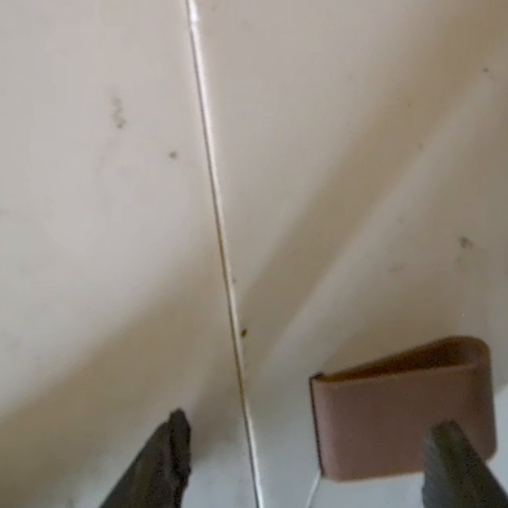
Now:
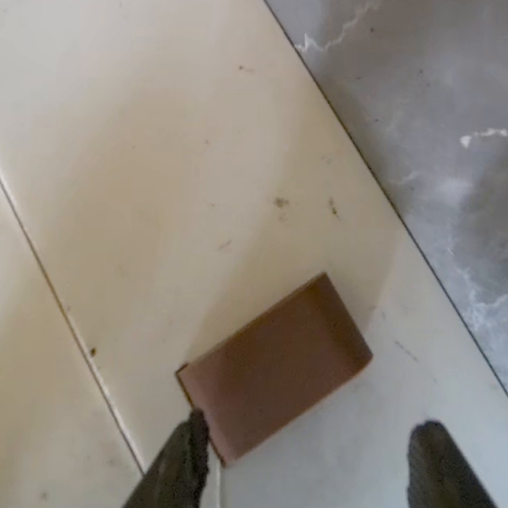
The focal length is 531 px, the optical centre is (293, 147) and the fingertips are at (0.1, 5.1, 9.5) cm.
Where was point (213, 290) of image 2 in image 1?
[369, 311]
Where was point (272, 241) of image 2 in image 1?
[442, 280]
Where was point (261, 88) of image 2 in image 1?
[495, 103]
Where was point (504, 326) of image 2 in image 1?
out of view
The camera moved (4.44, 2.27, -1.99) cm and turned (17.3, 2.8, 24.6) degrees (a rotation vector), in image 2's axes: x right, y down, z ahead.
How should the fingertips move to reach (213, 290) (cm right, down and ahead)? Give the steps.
Same point in image 1: (369, 311)
Lens distortion: small
With the camera's turn undone = (369, 311) rotated by (-17.3, -2.8, -24.6) degrees = (458, 452)
Shift in x = 458 - 213 = 245 px
Pixels from centre = 458 - 293 = 165 px
Depth = (focal length × move right - pixels from centre × move ahead) / shift = (531 × 4.44 - 165 × (-1.99)) / 245 = (2357.64 - (-328.35)) / 245 = 2685.99 / 245 = 11.0 cm
Right of the camera ≈ -1.7 cm
Down from the camera ≈ 2.8 cm
From the fingertips = (right, down, depth) - fingertips = (-1.7, 2.8, 11.0) - (0.1, 5.1, 9.5) = (-1.8, -2.3, 1.5) cm
Between the fingers? no
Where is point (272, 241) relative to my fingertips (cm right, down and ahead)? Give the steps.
Same point in image 1: (442, 280)
Lens distortion: small
With the camera's turn undone = (442, 280) rotated by (-17.3, -2.8, -24.6) degrees = (511, 380)
Shift in x = 511 - 272 = 239 px
Pixels from centre = 511 - 293 = 218 px
Depth = (focal length × move right - pixels from centre × move ahead) / shift = (531 × 4.44 - 218 × (-1.99)) / 239 = (2357.64 - (-433.82)) / 239 = 2791.46 / 239 = 11.7 cm
Right of the camera ≈ -0.5 cm
Down from the camera ≈ 1.9 cm
From the fingertips = (right, down, depth) - fingertips = (-0.5, 1.9, 11.7) - (0.1, 5.1, 9.5) = (-0.6, -3.2, 2.2) cm
Between the fingers? no
